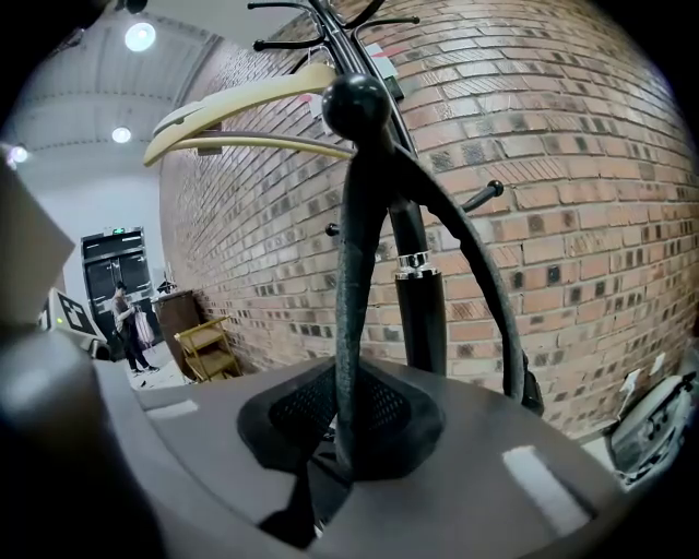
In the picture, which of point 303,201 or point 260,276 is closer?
point 303,201

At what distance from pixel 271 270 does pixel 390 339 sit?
0.53 metres

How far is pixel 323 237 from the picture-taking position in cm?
49.0

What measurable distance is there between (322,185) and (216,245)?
896mm

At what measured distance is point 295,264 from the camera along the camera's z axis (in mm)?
572

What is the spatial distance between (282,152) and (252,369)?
4.544 ft

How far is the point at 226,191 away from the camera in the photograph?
2.371 ft

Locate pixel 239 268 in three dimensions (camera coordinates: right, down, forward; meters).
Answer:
(-0.587, -0.053, 0.783)

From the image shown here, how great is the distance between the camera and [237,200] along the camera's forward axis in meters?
0.68

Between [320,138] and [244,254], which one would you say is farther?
[244,254]

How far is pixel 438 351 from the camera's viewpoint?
0.16 metres

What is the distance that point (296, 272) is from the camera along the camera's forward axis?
0.58 m

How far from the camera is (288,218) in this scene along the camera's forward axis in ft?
1.78

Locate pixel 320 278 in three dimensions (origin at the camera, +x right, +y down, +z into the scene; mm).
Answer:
(-96, 3, 531)

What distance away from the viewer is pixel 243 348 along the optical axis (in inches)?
40.94

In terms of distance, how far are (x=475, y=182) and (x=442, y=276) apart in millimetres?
227

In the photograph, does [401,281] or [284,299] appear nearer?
[401,281]
